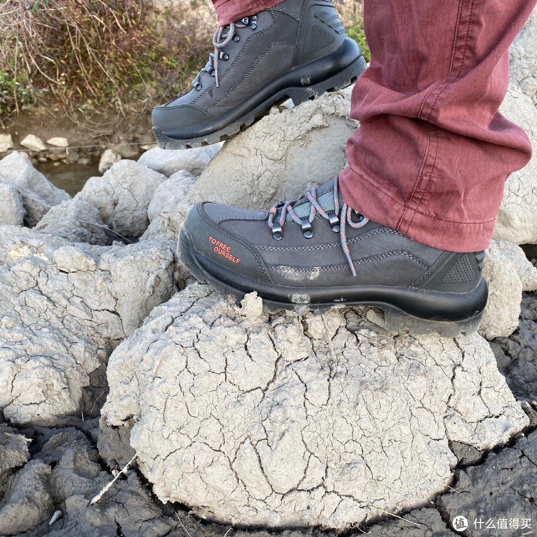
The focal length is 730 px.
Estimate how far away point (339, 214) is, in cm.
70.9
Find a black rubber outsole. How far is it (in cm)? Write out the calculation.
Position in the image: (387, 309)
Edges: (181, 260), (473, 333)
Apparent size = √((473 − 181)² + (333 − 260)²) = 301 px
Physical size ≈ 29.8 cm
Distance = focal length × physical size ÷ apparent size = 730 × 29.8 ÷ 301 = 72.3 cm
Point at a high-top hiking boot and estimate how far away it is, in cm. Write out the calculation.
Position in the image: (333, 263)
Edges: (181, 230), (486, 297)
Apparent size = √((486 − 181)² + (297 − 230)²) = 312 px
Physical size ≈ 30.4 cm
Distance = focal length × physical size ÷ apparent size = 730 × 30.4 ÷ 312 = 71.1 cm
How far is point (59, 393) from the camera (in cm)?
76.2
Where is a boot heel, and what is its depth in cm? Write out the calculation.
Position in the image: (426, 324)
Edges: (376, 319), (478, 327)
Apparent size = √((478 − 376)² + (327 − 319)²) = 102 px
Physical size ≈ 10.1 cm
Distance = focal length × physical size ÷ apparent size = 730 × 10.1 ÷ 102 = 72.3 cm
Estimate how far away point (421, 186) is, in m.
0.645
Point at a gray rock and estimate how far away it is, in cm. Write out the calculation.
Position in the image: (298, 413)
Edges: (108, 400), (527, 422)
Apparent size = √((527 − 108)² + (422 − 400)²) = 420 px
Physical size ≈ 39.7 cm
Distance = focal length × physical size ÷ apparent size = 730 × 39.7 ÷ 420 = 69.0 cm
